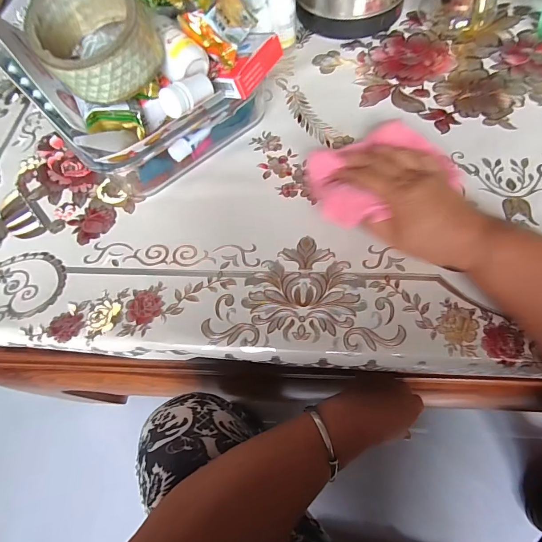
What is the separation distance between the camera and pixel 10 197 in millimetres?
426

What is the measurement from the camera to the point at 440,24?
0.469 metres

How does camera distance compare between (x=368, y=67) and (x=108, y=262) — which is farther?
(x=368, y=67)

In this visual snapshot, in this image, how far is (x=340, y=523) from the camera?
2.096 ft

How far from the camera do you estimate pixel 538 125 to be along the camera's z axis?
0.373 metres

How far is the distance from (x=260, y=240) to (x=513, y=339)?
24.6cm

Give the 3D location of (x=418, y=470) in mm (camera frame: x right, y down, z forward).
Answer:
(300, 403, 648)

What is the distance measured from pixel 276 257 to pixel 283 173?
0.353 ft

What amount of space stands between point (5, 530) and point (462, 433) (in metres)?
1.072

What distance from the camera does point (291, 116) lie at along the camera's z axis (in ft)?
1.401

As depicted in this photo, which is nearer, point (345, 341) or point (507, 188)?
point (345, 341)

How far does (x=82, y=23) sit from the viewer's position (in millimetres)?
319

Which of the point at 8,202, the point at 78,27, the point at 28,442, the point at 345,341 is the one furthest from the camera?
the point at 28,442

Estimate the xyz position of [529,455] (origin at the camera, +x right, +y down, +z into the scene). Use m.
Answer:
(0.546, 0.390, 0.662)

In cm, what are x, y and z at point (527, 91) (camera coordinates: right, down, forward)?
(30.6, -21.1, 39.4)

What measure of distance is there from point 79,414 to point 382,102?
41.65 inches

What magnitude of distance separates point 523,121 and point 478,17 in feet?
0.442

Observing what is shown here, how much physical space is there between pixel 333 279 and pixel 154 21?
0.277 meters

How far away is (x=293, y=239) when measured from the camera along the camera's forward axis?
0.349 metres

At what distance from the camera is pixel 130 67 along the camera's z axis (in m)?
0.291

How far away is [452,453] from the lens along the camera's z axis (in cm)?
63.7

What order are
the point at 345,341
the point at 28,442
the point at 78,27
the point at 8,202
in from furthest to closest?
the point at 28,442
the point at 8,202
the point at 78,27
the point at 345,341
